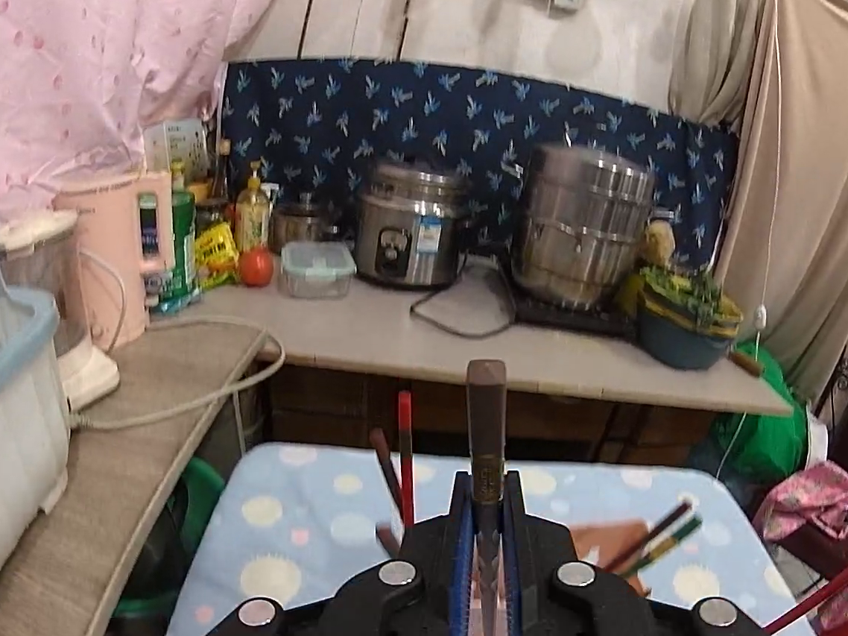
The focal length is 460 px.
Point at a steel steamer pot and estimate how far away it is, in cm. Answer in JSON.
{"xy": [583, 232], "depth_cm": 84.1}
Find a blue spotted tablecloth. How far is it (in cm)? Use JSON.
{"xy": [278, 552], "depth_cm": 40.0}
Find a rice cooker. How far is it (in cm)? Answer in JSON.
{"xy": [404, 239], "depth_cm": 89.8}
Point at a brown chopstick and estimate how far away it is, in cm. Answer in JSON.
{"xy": [486, 418], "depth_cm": 9.3}
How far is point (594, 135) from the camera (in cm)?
108.7
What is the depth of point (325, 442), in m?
0.893
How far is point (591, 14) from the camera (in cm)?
101.0
